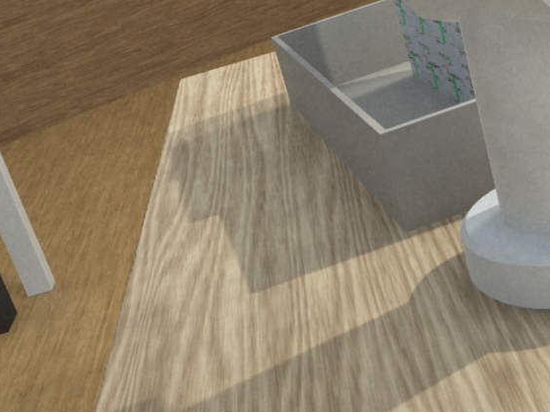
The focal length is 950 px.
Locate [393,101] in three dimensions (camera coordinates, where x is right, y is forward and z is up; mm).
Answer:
(115, 925, 101)

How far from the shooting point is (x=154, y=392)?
0.57 m

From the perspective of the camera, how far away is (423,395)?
487mm

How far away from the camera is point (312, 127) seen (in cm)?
93.5

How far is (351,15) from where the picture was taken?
100.9 cm

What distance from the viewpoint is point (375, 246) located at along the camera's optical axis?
2.159 ft

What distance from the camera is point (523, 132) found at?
19.88 inches

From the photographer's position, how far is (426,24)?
0.88 m

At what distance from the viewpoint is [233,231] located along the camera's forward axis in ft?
2.47

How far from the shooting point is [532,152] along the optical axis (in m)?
0.51

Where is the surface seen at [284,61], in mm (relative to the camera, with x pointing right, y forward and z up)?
(10, 966, 147)

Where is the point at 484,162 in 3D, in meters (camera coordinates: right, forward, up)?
(0.145, 0.657, 0.030)
